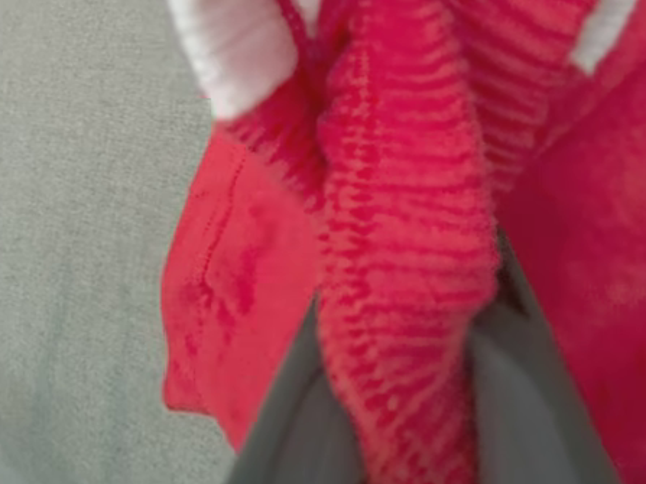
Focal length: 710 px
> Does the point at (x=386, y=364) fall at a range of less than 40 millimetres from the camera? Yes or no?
no
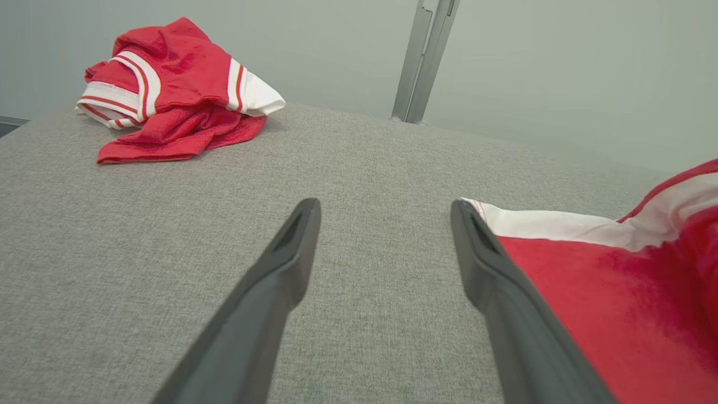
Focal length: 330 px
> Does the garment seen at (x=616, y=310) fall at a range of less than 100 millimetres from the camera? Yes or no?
no
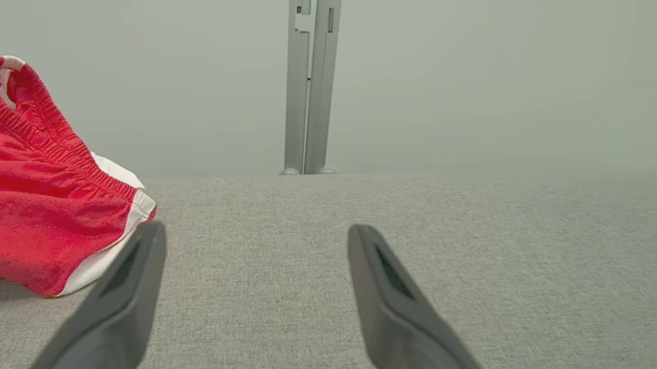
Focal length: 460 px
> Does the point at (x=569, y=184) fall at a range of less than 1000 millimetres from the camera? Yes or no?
yes
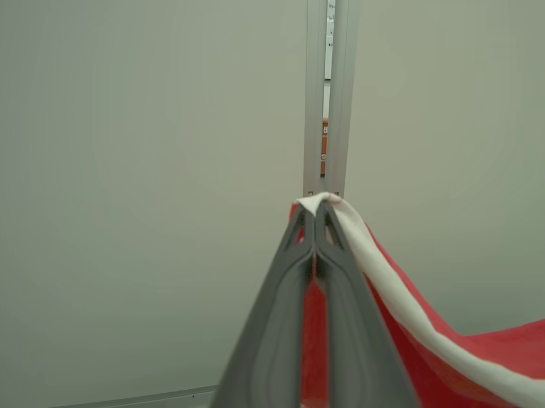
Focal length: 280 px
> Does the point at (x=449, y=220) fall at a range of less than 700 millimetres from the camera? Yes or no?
yes
